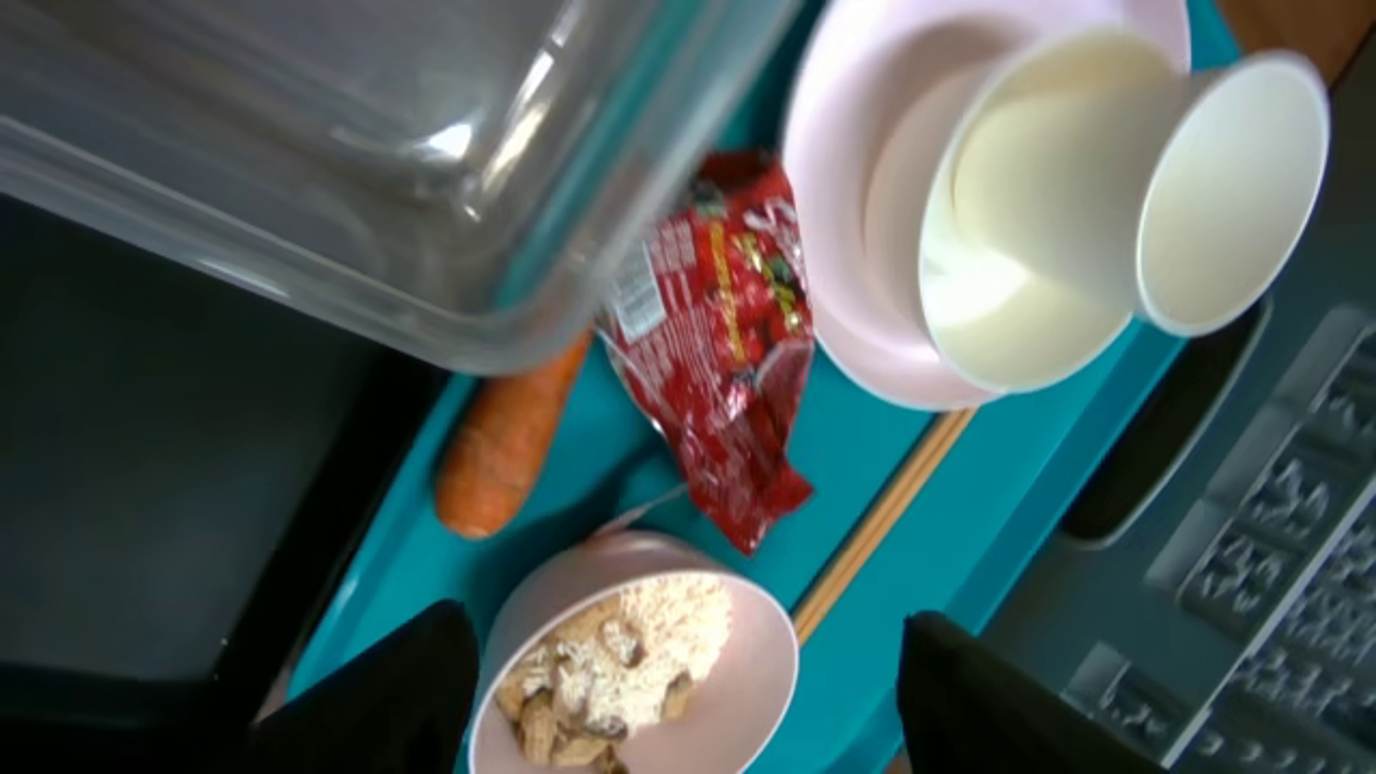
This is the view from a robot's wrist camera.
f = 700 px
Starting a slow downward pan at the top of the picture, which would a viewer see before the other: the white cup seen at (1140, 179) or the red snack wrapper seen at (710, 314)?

The white cup.

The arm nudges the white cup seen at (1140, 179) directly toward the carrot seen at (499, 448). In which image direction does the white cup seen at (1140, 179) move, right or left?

Left.

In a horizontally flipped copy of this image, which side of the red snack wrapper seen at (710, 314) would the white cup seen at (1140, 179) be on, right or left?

Left.

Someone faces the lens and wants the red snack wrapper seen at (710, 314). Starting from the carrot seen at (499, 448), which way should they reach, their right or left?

Left.

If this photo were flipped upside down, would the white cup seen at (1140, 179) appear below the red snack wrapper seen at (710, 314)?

Yes.

